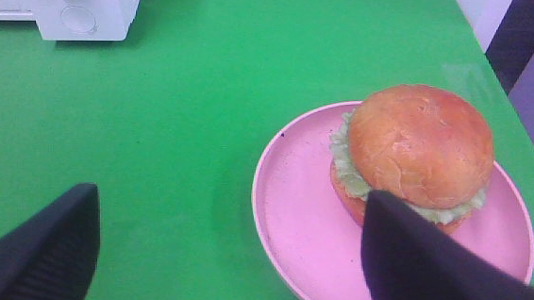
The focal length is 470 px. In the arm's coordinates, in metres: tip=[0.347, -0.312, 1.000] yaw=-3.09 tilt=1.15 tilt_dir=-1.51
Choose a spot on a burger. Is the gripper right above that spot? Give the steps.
Burger: at (417, 145)
Going straight down, the gripper lands: below the picture
Error right in the picture ≈ 0.125 m
Error up in the picture ≈ 0.138 m
Picture right, in the arm's axes = (cos(yaw), sin(yaw)) = (cos(-3.09), sin(-3.09)) = (-0.999, -0.052)
Picture up, in the arm's axes = (-sin(yaw), cos(yaw)) = (0.052, -0.999)
Move = error right × picture right + error up × picture up = 0.125 × (-0.999, -0.052) + 0.138 × (0.052, -0.999) = (-0.118, -0.144) m
Target = tip + move = (0.347, -0.312) + (-0.118, -0.144) = (0.229, -0.456) m
Length of the move = √((-0.118)² + (-0.144)²) = 0.186 m
Lined up (within 0.02 m)? 0.186 ≥ 0.02, so no
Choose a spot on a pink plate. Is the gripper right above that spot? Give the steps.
Pink plate: at (297, 218)
Going straight down, the gripper lands: below the picture
Error right in the picture ≈ 0.054 m
Error up in the picture ≈ 0.137 m
Picture right, in the arm's axes = (cos(yaw), sin(yaw)) = (cos(-3.09), sin(-3.09)) = (-0.999, -0.052)
Picture up, in the arm's axes = (-sin(yaw), cos(yaw)) = (0.052, -0.999)
Move = error right × picture right + error up × picture up = 0.054 × (-0.999, -0.052) + 0.137 × (0.052, -0.999) = (-0.047, -0.140) m
Target = tip + move = (0.347, -0.312) + (-0.047, -0.140) = (0.300, -0.452) m
Length of the move = √((-0.047)² + (-0.140)²) = 0.148 m
Lined up (within 0.02 m)? 0.148 ≥ 0.02, so no
